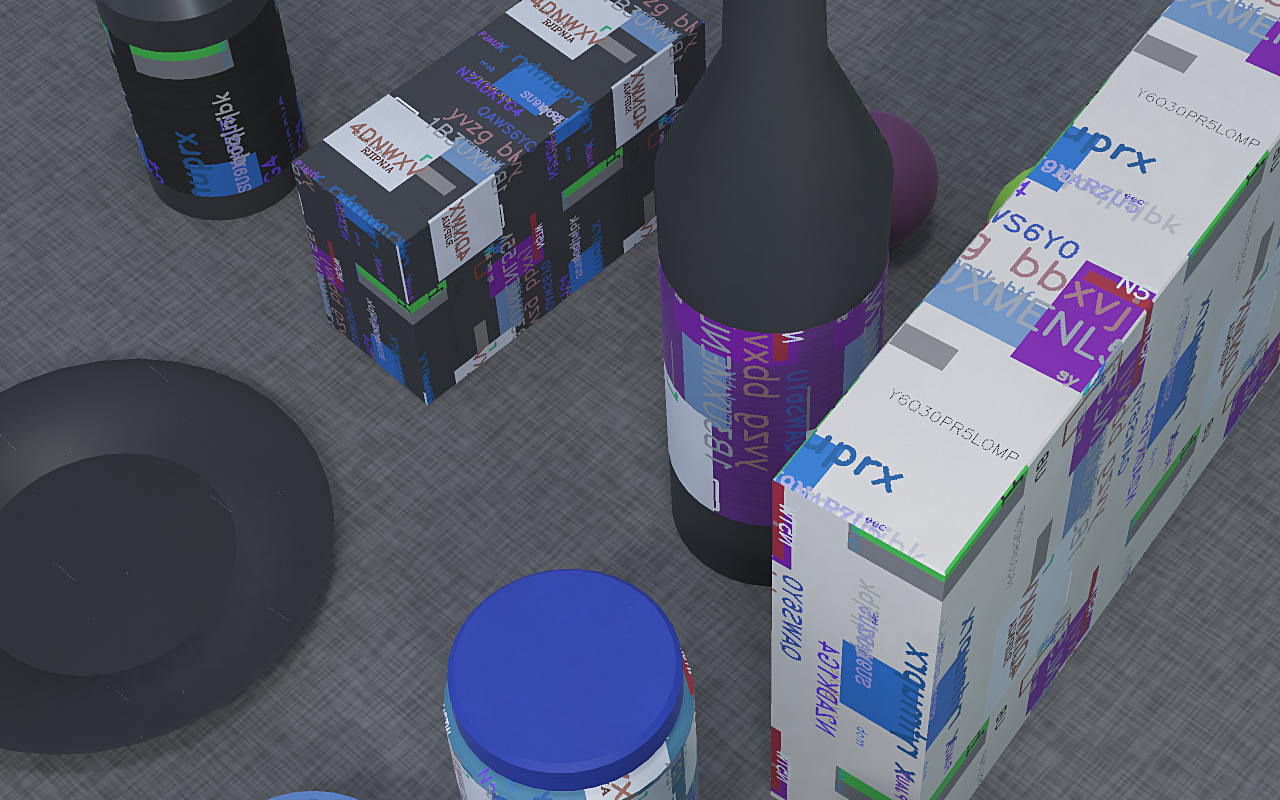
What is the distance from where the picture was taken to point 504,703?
2.264ft

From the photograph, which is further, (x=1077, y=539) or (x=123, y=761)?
(x=123, y=761)

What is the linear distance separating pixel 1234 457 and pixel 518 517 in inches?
10.79

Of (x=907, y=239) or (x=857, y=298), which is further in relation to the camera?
(x=907, y=239)

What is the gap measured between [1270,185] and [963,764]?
8.43 inches

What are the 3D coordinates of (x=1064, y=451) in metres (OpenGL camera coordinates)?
(0.125, -0.015, -0.698)

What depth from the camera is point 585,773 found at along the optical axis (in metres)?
0.68

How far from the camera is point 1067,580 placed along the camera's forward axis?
787 mm

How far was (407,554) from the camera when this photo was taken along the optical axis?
89.2 cm

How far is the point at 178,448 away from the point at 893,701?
332 mm

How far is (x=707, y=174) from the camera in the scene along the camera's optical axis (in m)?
0.72

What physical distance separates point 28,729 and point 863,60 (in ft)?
1.50

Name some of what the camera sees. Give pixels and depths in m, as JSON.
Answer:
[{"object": "jar", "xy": [570, 694], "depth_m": 0.691}]

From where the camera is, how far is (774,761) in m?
0.80

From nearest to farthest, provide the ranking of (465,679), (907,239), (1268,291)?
(465,679)
(1268,291)
(907,239)

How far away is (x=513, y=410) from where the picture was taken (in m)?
0.93

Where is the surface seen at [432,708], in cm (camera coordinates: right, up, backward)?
(-7.5, -11.1, -85.2)

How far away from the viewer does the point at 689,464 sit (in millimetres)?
840
